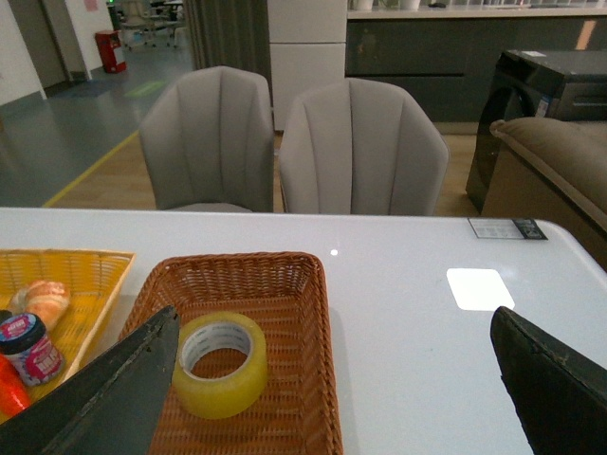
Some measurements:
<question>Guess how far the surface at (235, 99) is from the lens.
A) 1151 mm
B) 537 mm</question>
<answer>A)</answer>
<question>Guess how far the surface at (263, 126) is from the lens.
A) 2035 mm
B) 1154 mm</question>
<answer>B)</answer>
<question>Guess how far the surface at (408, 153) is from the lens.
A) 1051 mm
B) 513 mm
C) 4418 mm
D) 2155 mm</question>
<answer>A)</answer>
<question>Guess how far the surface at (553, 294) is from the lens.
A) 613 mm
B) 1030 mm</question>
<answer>A)</answer>
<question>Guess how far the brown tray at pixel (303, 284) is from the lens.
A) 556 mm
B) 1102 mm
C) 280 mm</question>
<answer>A)</answer>
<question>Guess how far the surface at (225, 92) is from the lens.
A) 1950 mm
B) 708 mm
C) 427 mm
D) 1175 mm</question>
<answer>D)</answer>
